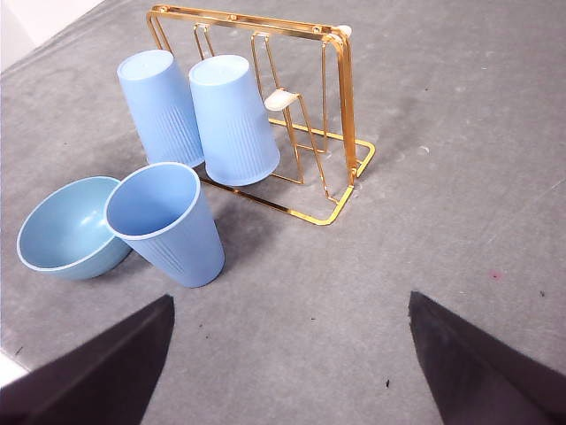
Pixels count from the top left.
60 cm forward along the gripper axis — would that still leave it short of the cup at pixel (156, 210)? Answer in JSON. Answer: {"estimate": false}
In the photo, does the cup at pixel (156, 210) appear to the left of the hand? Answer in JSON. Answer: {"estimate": true}
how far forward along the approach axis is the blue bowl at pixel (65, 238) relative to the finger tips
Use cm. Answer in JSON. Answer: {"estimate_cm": 29.9}
